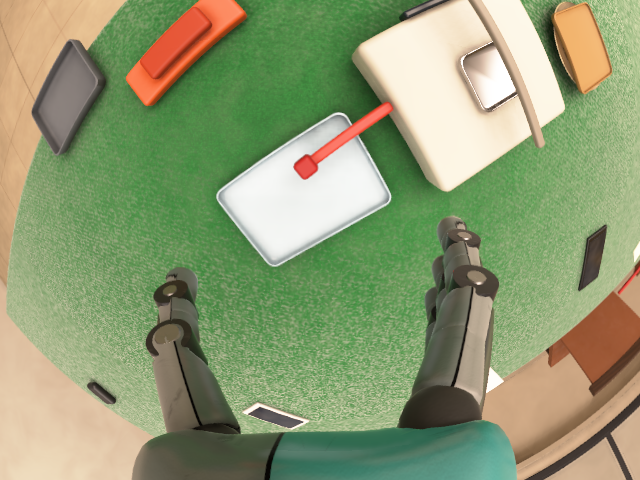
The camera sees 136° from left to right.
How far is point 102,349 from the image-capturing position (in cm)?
42.5

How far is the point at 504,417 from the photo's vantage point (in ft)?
4.855

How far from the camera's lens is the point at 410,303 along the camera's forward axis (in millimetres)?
362

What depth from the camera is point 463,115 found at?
20.1 centimetres

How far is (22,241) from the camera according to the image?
11.73 inches

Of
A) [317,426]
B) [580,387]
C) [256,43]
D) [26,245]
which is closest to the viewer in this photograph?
[256,43]

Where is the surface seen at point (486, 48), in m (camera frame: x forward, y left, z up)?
(0.167, -0.151, 0.174)

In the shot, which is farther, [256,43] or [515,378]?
[515,378]

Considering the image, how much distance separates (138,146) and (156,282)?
7.60 inches

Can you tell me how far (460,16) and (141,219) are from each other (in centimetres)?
41.6

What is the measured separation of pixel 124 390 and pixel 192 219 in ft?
1.982

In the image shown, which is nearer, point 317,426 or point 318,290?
point 318,290

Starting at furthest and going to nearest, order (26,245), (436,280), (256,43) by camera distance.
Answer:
(26,245)
(256,43)
(436,280)

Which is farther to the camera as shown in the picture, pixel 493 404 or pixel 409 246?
pixel 493 404

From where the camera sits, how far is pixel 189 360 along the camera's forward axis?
68 mm

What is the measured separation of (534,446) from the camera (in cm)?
111.6

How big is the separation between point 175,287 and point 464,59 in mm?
269

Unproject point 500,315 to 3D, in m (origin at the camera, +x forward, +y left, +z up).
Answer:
(0.389, -0.319, -0.134)

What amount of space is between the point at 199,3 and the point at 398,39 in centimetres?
19.2

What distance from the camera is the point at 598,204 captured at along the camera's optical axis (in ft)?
0.958

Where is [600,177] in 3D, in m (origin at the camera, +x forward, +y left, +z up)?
(0.269, -0.478, 0.106)

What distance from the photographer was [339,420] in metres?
0.531

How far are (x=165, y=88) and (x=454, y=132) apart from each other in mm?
287
